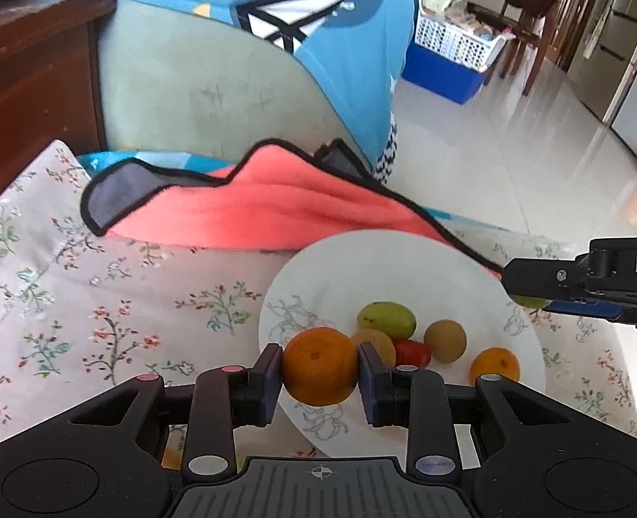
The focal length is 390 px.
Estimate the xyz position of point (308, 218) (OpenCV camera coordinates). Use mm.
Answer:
(-8, -32, 308)

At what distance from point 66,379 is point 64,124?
0.257 metres

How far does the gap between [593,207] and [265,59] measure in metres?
1.435

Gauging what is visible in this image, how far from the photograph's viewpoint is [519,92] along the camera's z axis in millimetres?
2063

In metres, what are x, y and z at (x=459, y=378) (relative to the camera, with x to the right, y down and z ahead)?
(0.095, 0.081, 0.241)

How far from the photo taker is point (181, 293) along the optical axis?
260 millimetres

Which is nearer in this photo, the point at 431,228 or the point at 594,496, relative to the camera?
the point at 594,496

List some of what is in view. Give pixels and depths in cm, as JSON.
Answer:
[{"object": "brownish fruit", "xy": [445, 340], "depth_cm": 23.8}, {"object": "pink towel", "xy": [260, 205], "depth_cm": 29.6}, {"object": "red tomato", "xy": [412, 352], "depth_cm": 23.2}, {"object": "green mango", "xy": [385, 319], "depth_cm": 24.0}, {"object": "floral cloth", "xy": [63, 288], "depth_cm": 24.2}, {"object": "white plate", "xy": [374, 263], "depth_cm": 30.1}]

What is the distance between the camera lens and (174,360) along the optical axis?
0.221m

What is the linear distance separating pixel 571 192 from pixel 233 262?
1433 mm

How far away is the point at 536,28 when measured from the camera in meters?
1.985

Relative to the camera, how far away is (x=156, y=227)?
0.910ft

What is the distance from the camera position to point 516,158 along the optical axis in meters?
1.318

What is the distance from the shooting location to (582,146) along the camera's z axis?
1.701m

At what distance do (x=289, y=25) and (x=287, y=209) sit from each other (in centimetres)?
16.2

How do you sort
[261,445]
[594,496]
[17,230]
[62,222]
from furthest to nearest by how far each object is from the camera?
[62,222], [17,230], [261,445], [594,496]

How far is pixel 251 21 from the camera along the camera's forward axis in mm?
291

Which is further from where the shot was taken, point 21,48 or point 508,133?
point 508,133
